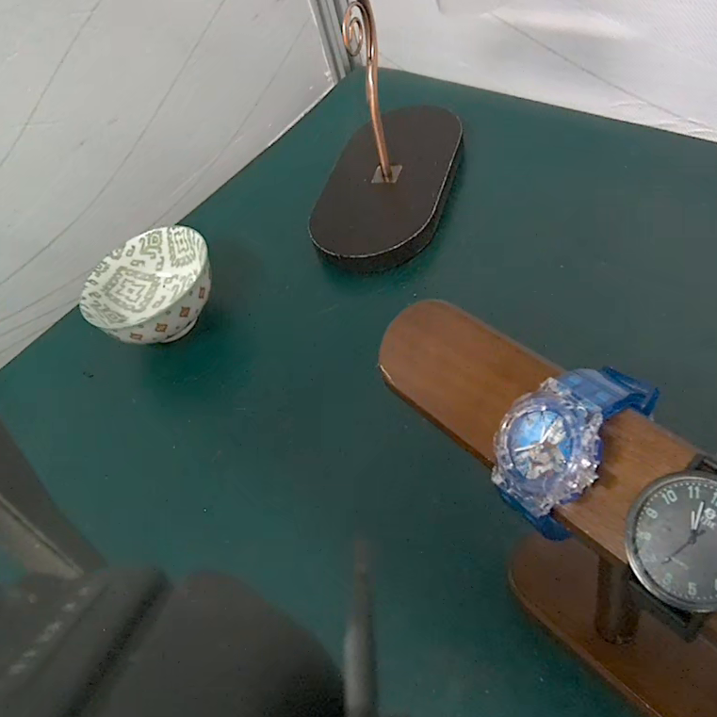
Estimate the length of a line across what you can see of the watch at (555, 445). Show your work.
Actual span ≈ 6.3 cm
Endpoints: (514, 507), (609, 369)
Span in the image = √((609 − 514)² + (507 − 369)²) = 168 px
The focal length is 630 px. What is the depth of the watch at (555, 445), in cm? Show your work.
Distance = focal length × actual span / span in the image = 630 × 6.3 / 168 = 23.6 cm
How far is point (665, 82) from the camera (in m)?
0.55
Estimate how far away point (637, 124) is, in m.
0.59
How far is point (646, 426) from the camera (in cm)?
22.8
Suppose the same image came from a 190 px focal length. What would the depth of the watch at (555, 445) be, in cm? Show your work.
Distance = focal length × actual span / span in the image = 190 × 6.3 / 168 = 7.1 cm
